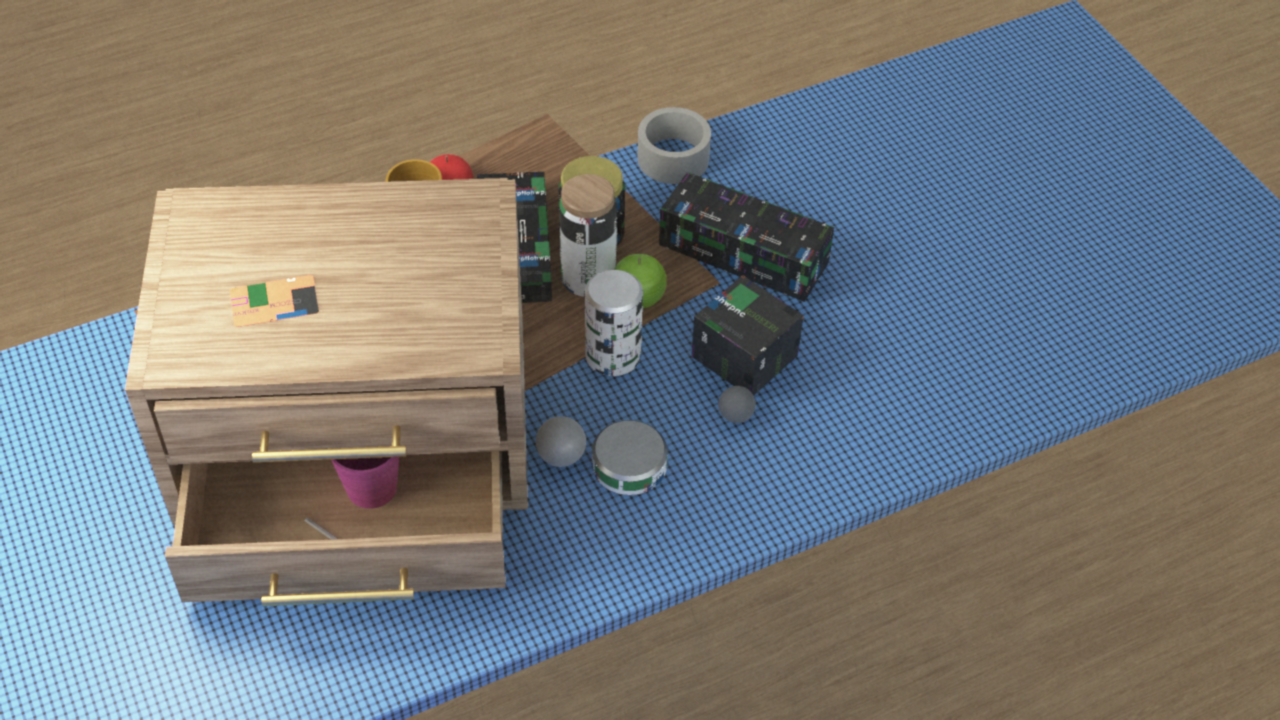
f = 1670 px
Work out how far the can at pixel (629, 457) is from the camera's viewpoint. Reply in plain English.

Somewhere near 6.1 feet.

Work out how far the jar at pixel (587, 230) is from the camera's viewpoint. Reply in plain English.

Somewhere near 6.4 feet.

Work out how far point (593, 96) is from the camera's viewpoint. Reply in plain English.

Somewhere near 12.0 feet.

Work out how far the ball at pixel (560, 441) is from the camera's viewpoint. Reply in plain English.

Somewhere near 6.1 feet.

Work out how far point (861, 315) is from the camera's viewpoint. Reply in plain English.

Somewhere near 6.7 feet.

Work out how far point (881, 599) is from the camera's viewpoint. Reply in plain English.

Somewhere near 9.4 feet.

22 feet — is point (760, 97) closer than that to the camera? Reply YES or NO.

YES.

